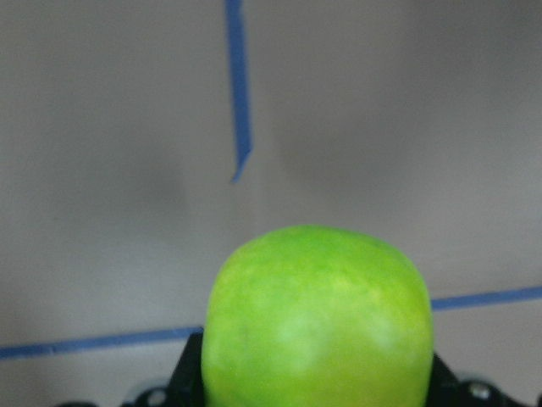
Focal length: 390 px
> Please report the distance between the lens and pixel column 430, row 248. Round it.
approx. 25 cm
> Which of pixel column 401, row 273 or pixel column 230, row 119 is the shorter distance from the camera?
pixel column 401, row 273
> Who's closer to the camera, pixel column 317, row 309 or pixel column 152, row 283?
pixel column 317, row 309
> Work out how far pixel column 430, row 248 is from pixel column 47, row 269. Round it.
approx. 24 cm
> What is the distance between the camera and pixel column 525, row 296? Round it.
approx. 27 cm
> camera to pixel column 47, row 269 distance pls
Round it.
approx. 24 cm
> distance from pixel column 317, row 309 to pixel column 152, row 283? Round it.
approx. 16 cm
